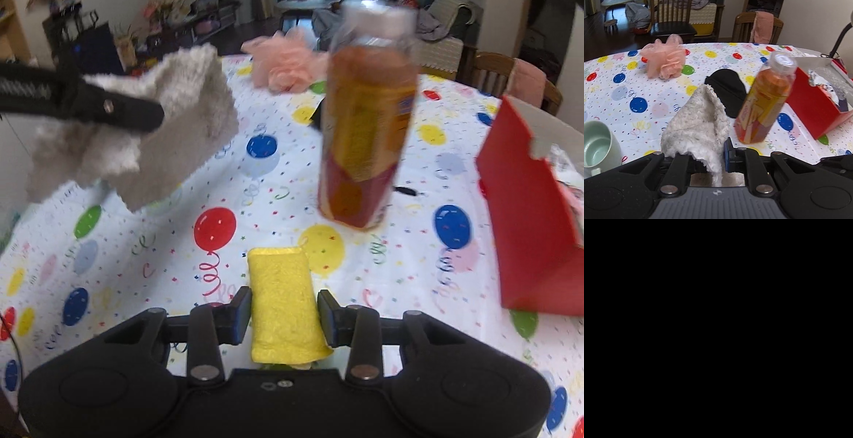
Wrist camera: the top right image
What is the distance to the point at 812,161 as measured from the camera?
314 mm

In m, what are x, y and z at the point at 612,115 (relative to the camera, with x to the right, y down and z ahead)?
(-0.235, 0.017, 0.310)

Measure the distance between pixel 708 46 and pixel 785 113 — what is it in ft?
1.190

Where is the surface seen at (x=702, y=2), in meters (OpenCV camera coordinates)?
(-0.176, -1.196, 1.547)

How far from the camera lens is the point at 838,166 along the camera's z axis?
0.171 metres

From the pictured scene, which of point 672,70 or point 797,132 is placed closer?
point 797,132

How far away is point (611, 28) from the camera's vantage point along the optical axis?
7.097ft

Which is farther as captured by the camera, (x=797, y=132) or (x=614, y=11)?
(x=614, y=11)

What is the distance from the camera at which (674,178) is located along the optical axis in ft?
0.223

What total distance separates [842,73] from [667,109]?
58.9cm

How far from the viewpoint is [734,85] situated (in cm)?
39.8

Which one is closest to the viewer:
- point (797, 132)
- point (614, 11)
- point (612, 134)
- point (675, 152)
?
point (675, 152)

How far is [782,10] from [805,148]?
1147 mm

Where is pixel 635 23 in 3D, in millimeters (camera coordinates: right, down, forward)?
(-1208, -1234, 1887)

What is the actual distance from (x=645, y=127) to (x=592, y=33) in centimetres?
306.1

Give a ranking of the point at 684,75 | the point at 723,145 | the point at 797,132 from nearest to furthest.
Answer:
1. the point at 723,145
2. the point at 797,132
3. the point at 684,75

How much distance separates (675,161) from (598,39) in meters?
2.902

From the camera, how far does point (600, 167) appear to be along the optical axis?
0.177m

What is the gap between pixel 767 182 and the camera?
65 mm

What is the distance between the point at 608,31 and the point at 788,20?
2.774 meters

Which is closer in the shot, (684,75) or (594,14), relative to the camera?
(684,75)

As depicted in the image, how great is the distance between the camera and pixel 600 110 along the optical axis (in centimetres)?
31.0

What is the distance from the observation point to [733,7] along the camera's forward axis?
1.845 m
